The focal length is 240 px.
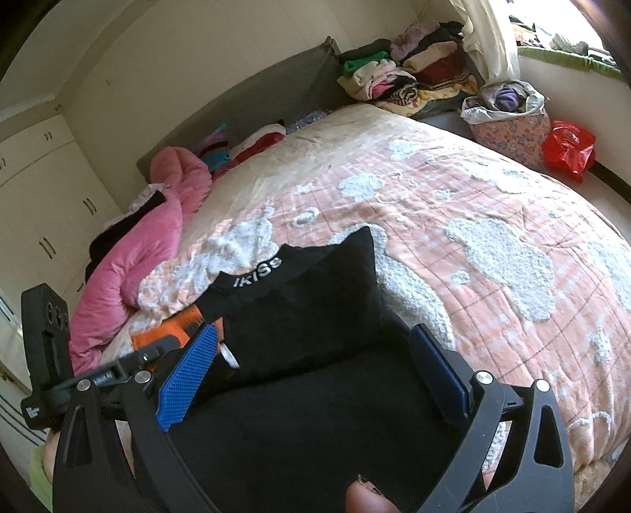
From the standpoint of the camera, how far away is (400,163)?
489 mm

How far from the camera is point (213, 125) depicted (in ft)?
5.49

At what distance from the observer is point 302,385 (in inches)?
8.49

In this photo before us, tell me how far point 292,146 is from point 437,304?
119.6 centimetres

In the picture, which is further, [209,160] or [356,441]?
[209,160]

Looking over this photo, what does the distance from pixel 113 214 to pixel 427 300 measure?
3.21 metres

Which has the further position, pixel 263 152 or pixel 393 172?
pixel 263 152

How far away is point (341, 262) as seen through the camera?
30.8 centimetres

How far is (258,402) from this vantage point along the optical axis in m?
0.22

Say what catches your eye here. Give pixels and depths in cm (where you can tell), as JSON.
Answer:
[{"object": "cuff", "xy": [178, 323]}, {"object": "pink duvet", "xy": [130, 276], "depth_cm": 62.1}, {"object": "red bag", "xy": [568, 146]}, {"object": "floral basket", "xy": [509, 126]}, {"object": "grey headboard", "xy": [276, 83], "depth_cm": 155.8}]

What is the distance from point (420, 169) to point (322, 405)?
0.44 meters

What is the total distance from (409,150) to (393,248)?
35.7 centimetres

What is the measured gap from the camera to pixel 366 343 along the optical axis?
0.22m

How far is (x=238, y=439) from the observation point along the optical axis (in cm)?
18.9

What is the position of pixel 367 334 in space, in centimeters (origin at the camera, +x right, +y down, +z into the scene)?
(5.1, 7.2, 22.1)

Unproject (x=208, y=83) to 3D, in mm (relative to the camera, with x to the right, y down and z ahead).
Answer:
(-940, -1576, 1592)

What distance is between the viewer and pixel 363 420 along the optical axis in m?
0.17

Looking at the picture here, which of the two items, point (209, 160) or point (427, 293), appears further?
point (209, 160)
